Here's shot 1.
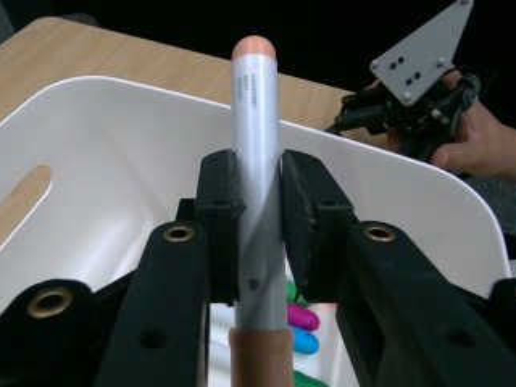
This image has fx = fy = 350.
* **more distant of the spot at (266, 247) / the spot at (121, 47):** The spot at (121, 47)
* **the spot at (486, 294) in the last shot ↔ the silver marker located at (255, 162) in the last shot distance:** 13.0 cm
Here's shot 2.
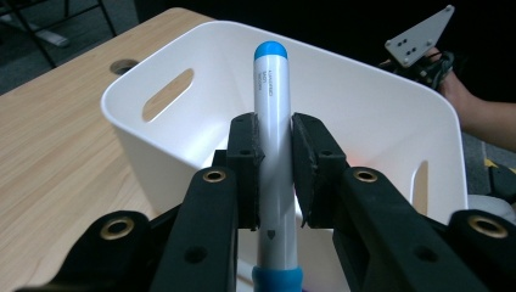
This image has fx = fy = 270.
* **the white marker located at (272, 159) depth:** 10.6 cm
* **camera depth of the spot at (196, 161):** 32.5 cm
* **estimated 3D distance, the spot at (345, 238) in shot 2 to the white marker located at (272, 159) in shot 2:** 4.1 cm
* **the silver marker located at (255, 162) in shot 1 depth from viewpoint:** 11.2 cm
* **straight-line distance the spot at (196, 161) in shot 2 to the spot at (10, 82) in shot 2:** 160.3 cm
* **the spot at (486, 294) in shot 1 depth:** 16.5 cm
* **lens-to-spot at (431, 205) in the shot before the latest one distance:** 19.9 cm
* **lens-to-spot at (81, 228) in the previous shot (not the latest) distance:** 25.8 cm
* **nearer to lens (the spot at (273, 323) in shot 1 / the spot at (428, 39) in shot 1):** The spot at (273, 323) in shot 1
